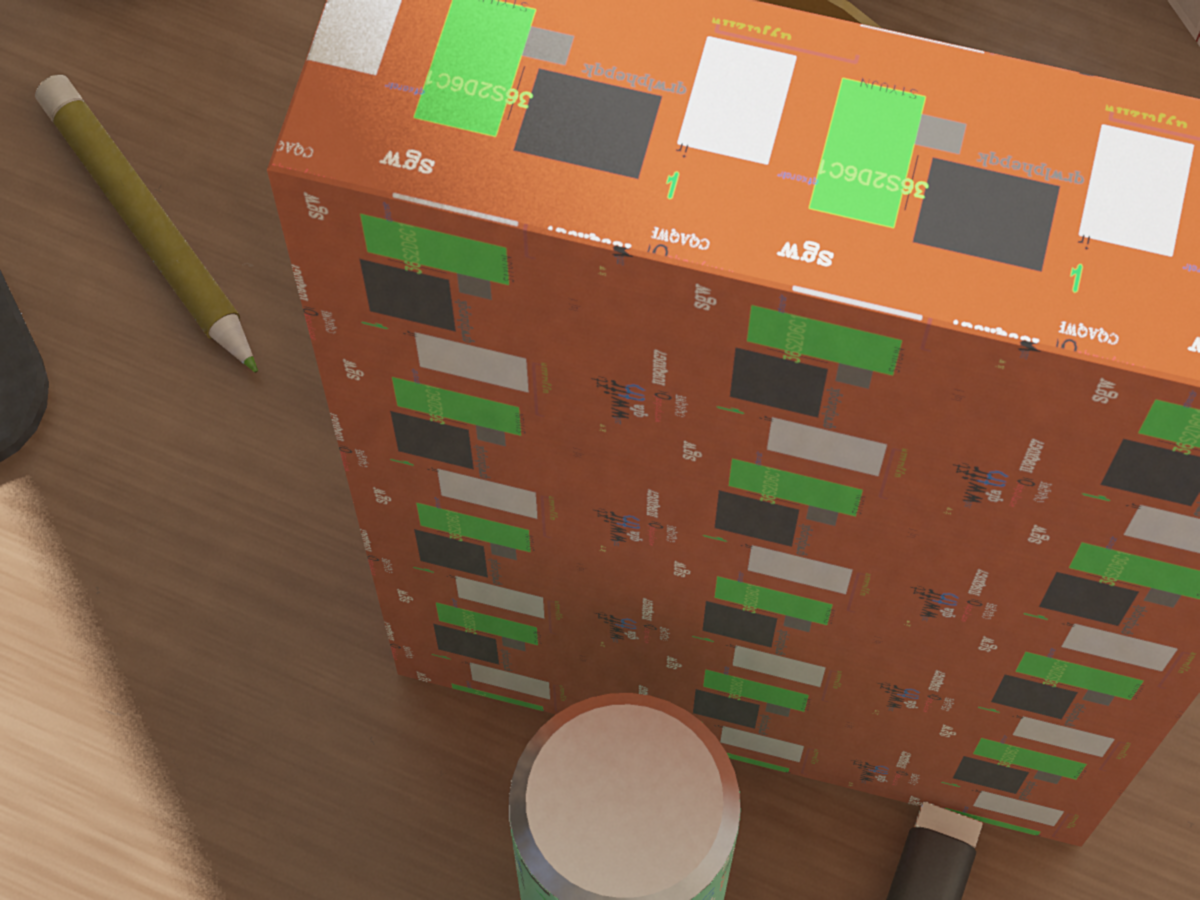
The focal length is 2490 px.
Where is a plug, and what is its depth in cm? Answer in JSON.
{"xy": [936, 856], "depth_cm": 68.5}
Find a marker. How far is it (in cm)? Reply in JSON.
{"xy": [144, 216], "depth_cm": 76.1}
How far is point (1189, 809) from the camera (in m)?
0.703
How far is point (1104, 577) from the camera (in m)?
0.512
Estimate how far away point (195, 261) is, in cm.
75.7
